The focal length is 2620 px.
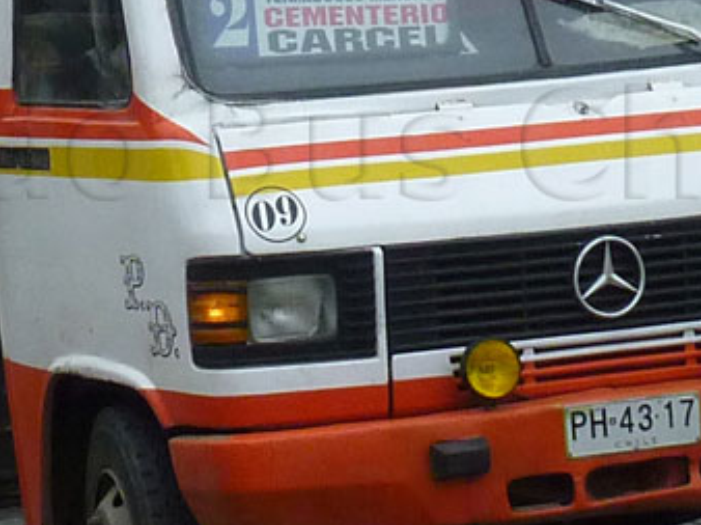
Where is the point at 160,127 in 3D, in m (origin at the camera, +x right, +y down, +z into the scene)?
(-0.43, -0.31, 5.93)

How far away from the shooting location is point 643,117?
240 inches

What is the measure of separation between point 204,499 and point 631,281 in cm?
109

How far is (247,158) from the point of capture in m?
5.84

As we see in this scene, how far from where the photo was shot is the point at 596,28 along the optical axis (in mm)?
6325

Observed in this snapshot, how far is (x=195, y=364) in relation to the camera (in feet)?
19.1

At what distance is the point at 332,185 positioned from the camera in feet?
19.2

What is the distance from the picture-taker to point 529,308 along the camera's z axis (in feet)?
19.4

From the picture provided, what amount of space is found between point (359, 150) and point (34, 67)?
42.1 inches

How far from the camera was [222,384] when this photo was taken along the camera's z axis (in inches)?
228

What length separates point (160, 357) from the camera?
5963 millimetres

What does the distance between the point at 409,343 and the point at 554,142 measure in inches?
23.6

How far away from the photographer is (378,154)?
5920 mm

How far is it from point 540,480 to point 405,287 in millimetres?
540

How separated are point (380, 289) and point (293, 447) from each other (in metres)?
0.40

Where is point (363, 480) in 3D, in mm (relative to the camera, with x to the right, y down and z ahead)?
(29, 474, 5759)

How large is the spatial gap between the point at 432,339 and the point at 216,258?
0.51 metres

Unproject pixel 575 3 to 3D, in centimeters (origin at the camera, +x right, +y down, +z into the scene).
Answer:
(54, -63, 634)
